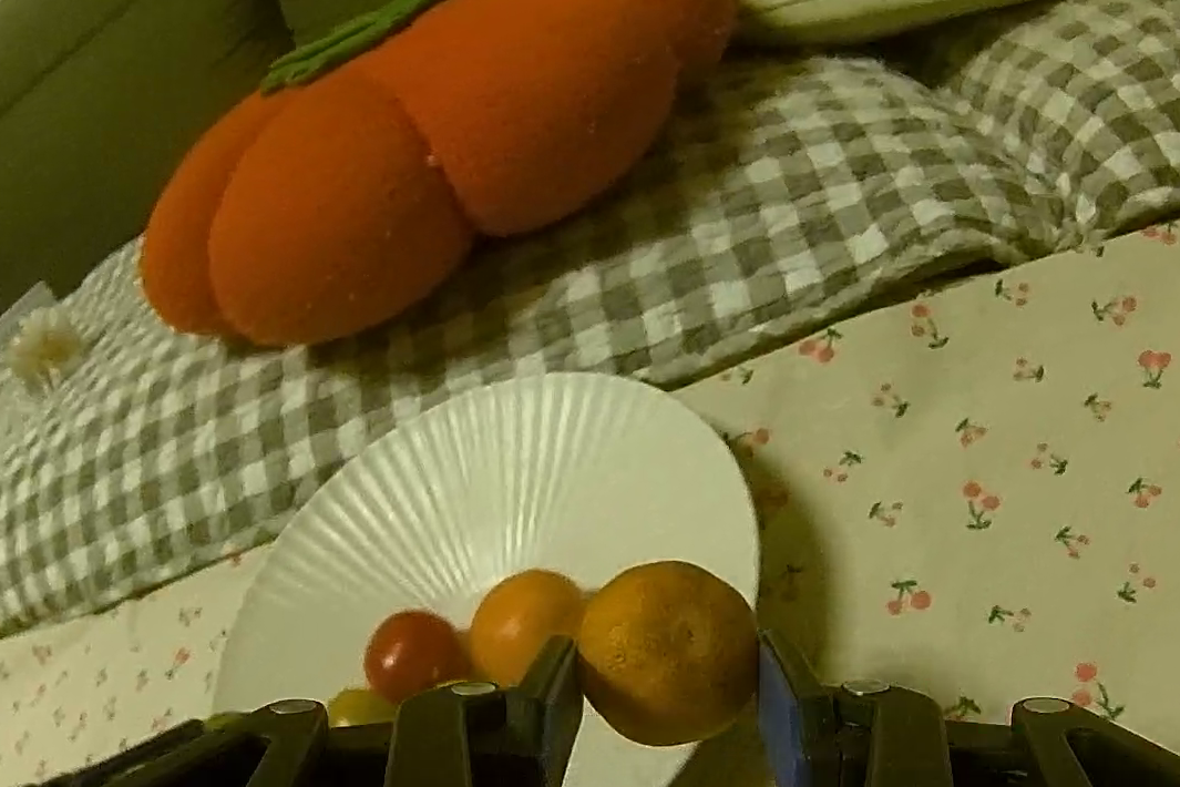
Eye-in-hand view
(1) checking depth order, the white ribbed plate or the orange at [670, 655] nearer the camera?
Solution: orange
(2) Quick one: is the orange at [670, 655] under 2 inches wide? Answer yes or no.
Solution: yes
